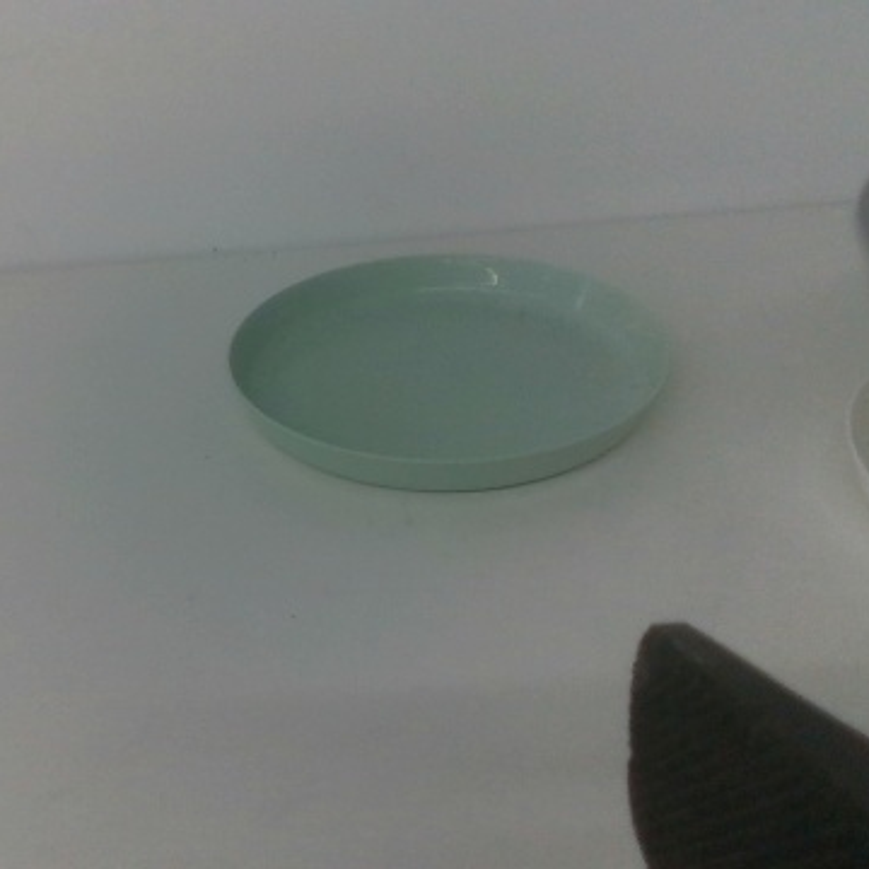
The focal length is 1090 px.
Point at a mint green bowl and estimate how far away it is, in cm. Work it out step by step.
Location: (442, 372)
Opposite edges: (232, 372), (667, 372)
Size in pixels = 667 - 232 = 435 px
True size ≈ 18.1 cm
Depth = focal length × true size / size in pixels = 1090 × 18.1 / 435 = 45.4 cm
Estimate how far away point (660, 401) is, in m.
0.448
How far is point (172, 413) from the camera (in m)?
0.472
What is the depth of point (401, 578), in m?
0.367
